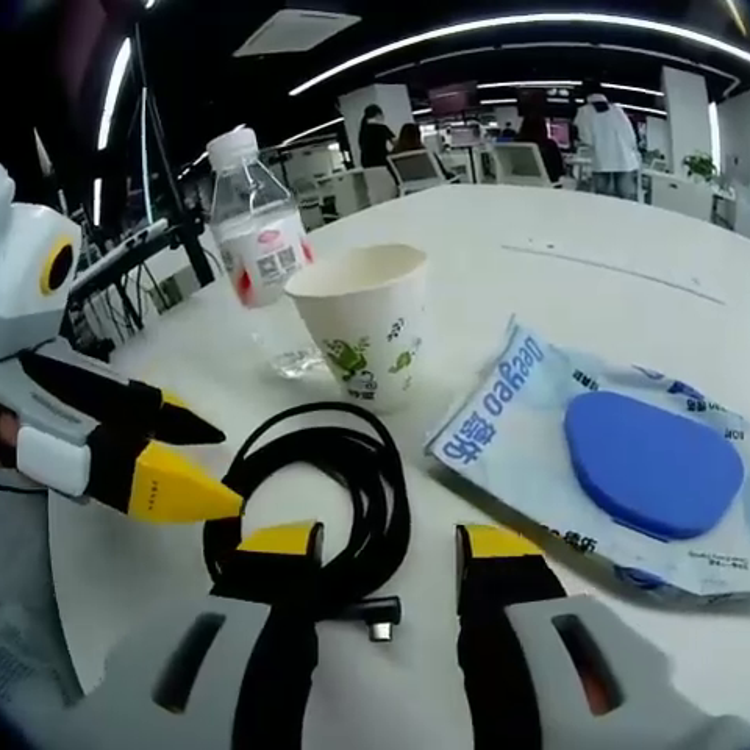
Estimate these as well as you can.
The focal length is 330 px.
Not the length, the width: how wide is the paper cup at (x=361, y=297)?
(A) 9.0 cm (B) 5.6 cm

B

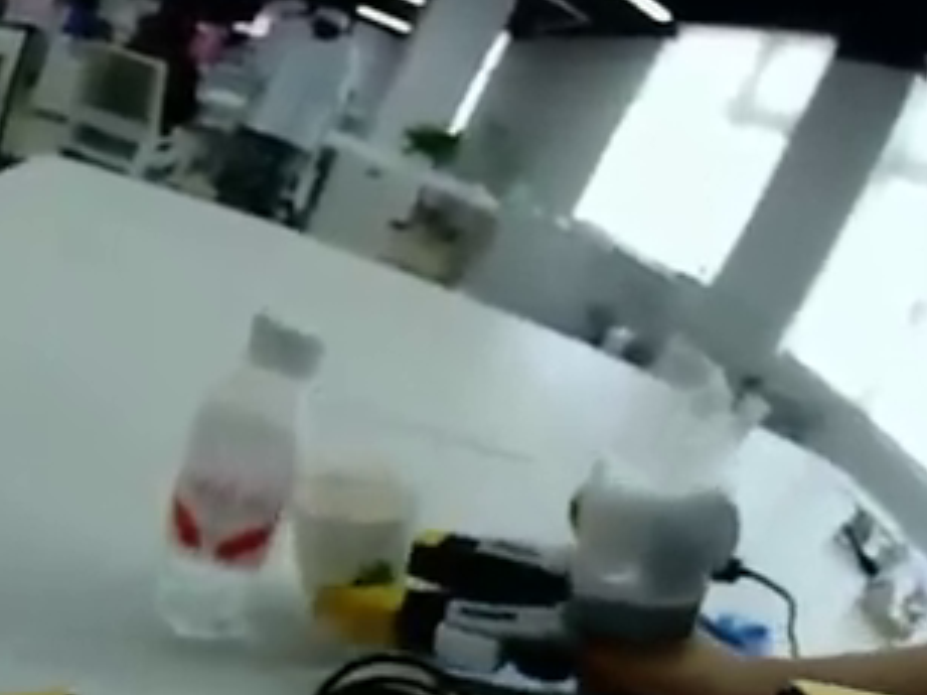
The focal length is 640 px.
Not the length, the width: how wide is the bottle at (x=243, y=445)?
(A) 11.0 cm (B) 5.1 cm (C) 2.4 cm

B

